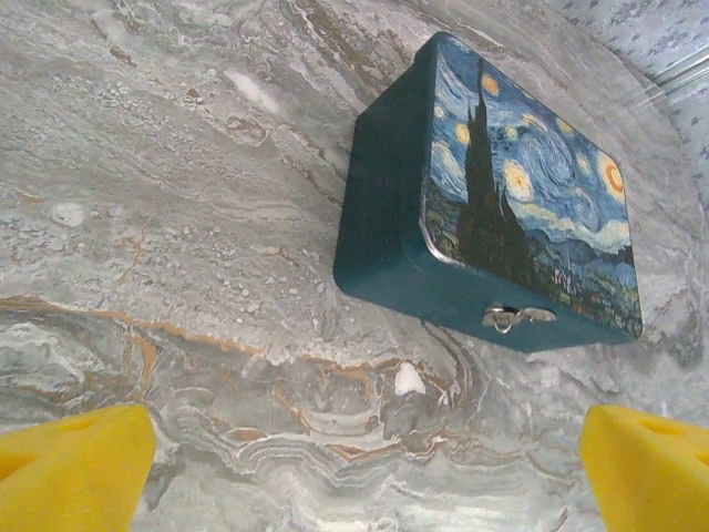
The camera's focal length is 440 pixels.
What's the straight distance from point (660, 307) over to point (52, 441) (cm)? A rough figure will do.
53 centimeters
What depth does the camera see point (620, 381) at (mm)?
367 millimeters
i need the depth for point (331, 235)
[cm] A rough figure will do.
24 centimeters
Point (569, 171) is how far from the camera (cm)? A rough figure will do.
25 centimeters
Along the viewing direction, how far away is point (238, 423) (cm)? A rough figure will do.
18 centimeters
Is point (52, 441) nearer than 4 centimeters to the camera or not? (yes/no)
no
